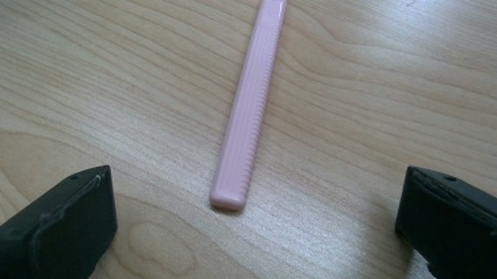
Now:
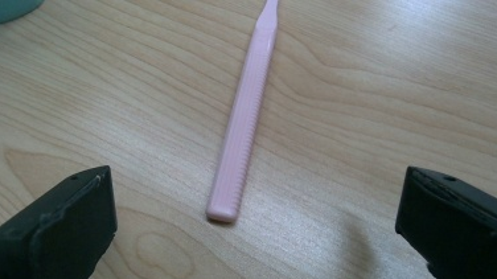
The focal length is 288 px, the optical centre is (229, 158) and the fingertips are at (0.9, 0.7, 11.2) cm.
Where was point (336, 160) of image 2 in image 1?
[355, 142]
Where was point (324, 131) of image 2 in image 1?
[341, 111]
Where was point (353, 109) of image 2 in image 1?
[372, 87]
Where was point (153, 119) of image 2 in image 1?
[150, 96]
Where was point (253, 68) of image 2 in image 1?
[260, 46]
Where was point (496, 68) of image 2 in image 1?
out of view
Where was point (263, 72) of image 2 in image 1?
[271, 51]
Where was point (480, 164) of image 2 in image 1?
out of view
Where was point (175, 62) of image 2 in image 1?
[174, 36]
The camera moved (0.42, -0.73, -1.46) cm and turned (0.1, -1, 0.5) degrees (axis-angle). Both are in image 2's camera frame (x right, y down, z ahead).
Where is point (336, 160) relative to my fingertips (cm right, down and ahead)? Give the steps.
Match in image 1: (355, 142)
Lens distortion: small
With the camera's turn undone = (355, 142) rotated by (-0.1, 1, -0.5) degrees = (361, 141)
Disparity in x = 361 - 336 = 25 px
Pixels from centre = 361 - 229 = 132 px
Depth = (focal length × move right - pixels from centre × move ahead) / disparity = (288 × 0.42 - 132 × (-1.46)) / 25 = (120.96 - (-192.72)) / 25 = 313.68 / 25 = 12.5 cm
Right of the camera = (x - centre x) × depth / focal length = (336 - 229) × 12.5 / 288 = 4.6 cm
Down from the camera = (y - centre y) × depth / focal length = (160 - 158) × 12.5 / 288 = 0.1 cm
Offset = (right, down, depth) - fingertips = (4.6, 0.1, 12.5) - (0.9, 0.7, 11.2) = (3.7, -0.6, 1.3) cm
Between the fingers? maybe
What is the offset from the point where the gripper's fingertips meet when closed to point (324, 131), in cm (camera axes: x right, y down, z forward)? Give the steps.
Match in image 1: (341, 111)
Lens distortion: small
With the camera's turn undone = (341, 111) rotated by (-0.1, 1, -0.5) degrees = (346, 110)
Disparity in x = 346 - 324 = 22 px
Pixels from centre = 346 - 229 = 117 px
Depth = (focal length × move right - pixels from centre × move ahead) / disparity = (288 × 0.42 - 117 × (-1.46)) / 22 = (120.96 - (-170.82)) / 22 = 291.78 / 22 = 13.3 cm
Right of the camera = (x - centre x) × depth / focal length = (324 - 229) × 13.3 / 288 = 4.4 cm
Down from the camera = (y - centre y) × depth / focal length = (131 - 158) × 13.3 / 288 = -1.2 cm
Offset = (right, down, depth) - fingertips = (4.4, -1.2, 13.3) - (0.9, 0.7, 11.2) = (3.5, -1.9, 2.1) cm
Between the fingers? no
